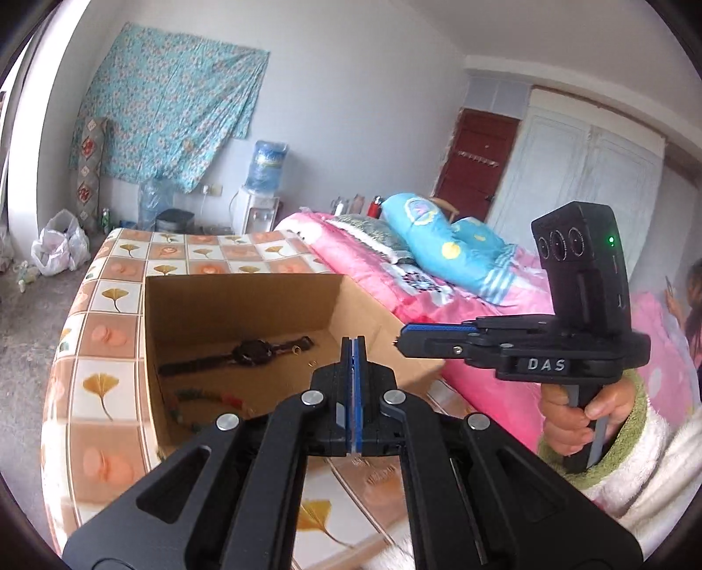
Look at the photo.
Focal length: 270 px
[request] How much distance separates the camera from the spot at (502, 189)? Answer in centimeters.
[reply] 248.0 centimeters or so.
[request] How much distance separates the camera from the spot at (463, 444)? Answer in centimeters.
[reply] 6.3 centimeters or so.
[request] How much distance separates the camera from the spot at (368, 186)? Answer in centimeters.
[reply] 256.4 centimeters or so.
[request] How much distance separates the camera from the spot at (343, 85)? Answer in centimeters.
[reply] 185.4 centimeters or so.
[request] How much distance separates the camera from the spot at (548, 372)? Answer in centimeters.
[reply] 10.7 centimeters or so.
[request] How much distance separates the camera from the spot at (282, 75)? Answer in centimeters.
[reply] 155.4 centimeters or so.
